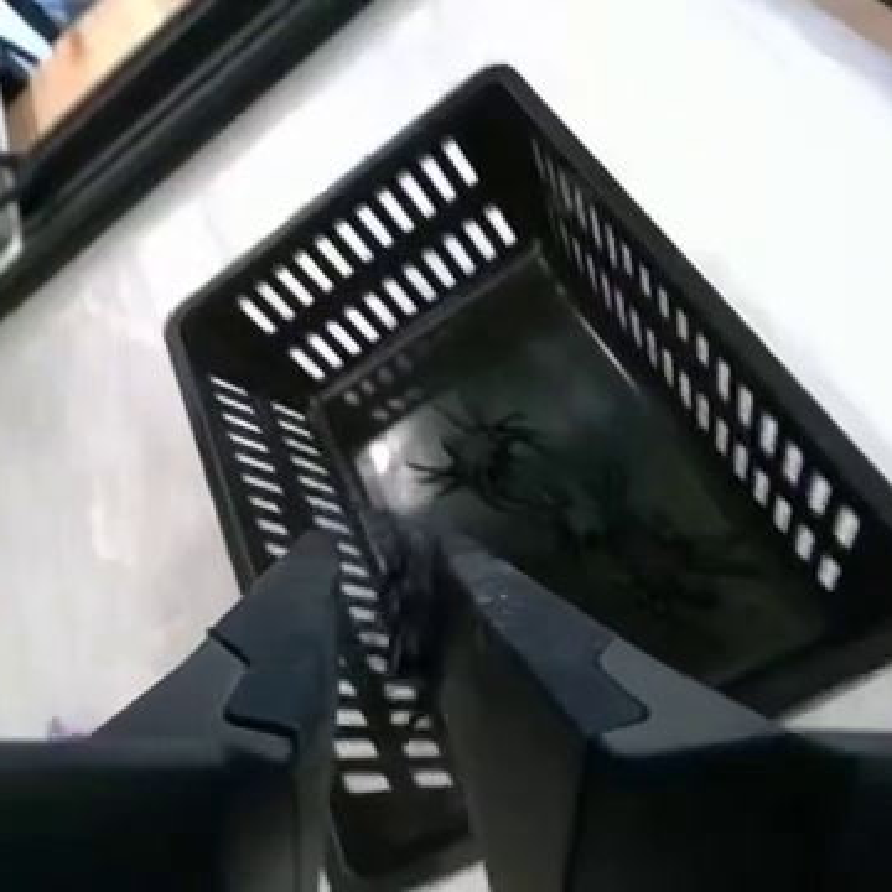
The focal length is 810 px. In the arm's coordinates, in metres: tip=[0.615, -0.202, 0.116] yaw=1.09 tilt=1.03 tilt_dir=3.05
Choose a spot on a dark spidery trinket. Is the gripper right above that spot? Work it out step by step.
Dark spidery trinket: pixel (402, 588)
Where the gripper would land: (611, 727)
Gap right in the image: about -0.045 m
Gap up in the image: about 0.039 m
Image right, in the arm's axes = (cos(yaw), sin(yaw)) = (cos(1.09), sin(1.09)) = (0.462, 0.887)
Image up, in the arm's axes = (-sin(yaw), cos(yaw)) = (-0.887, 0.462)
Move = gap right * image right + gap up * image up = -0.045 * (0.462, 0.887) + 0.039 * (-0.887, 0.462) = (-0.055, -0.022) m
New position = tip + move = (0.615, -0.202) + (-0.055, -0.022) = (0.560, -0.224) m
Length of the move = sqrt((-0.055)^2 + (-0.022)^2) = 0.059 m
Lined up (within 0.02 m)? 0.059 >= 0.02, so no
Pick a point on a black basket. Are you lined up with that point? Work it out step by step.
Black basket: pixel (578, 472)
Where the gripper would land: (611, 727)
Gap right in the image: about 0.005 m (as if seen from straight overhead; perspective puts the point's pixel left of the landing spot)
Gap up in the image: about 0.059 m
Image right, in the arm's axes = (cos(yaw), sin(yaw)) = (cos(1.09), sin(1.09)) = (0.462, 0.887)
Image up, in the arm's axes = (-sin(yaw), cos(yaw)) = (-0.887, 0.462)
Move = gap right * image right + gap up * image up = 0.005 * (0.462, 0.887) + 0.059 * (-0.887, 0.462) = (-0.050, 0.032) m
New position = tip + move = (0.615, -0.202) + (-0.050, 0.032) = (0.565, -0.170) m
Length of the move = sqrt((-0.050)^2 + 0.032^2) = 0.059 m
Lined up (within 0.02 m)? 0.059 >= 0.02, so no
